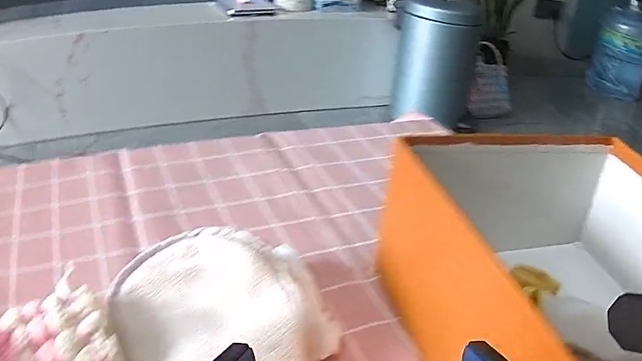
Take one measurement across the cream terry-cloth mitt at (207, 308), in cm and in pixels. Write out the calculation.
Physical size ≈ 15.8 cm
Endpoints: (111, 288), (339, 336)
Size in the image = sqrt((339 - 111)^2 + (336 - 288)^2) = 233 px
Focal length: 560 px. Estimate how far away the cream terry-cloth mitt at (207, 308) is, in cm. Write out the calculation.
Depth = focal length * physical size / size in the image = 560 * 15.8 / 233 = 38.0 cm
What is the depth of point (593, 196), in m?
0.483
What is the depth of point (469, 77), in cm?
164.7
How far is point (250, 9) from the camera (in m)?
1.535
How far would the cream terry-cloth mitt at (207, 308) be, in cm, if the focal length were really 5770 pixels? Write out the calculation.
Depth = focal length * physical size / size in the image = 5770 * 15.8 / 233 = 391.3 cm
